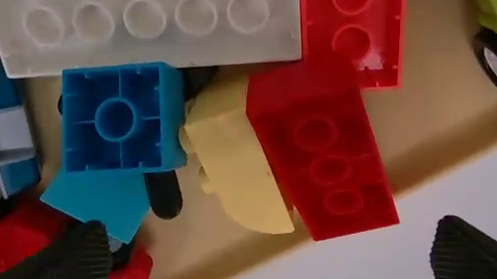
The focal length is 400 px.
**how wide the blue block at <124, 115> is? Measure in centimetres. A rough figure will do. Leave out the unit.**
4

**Can you tell how far the blue block at <124, 115> is from the camera? Measure in centimetres. A rough figure will do. Leave out the unit.**
12

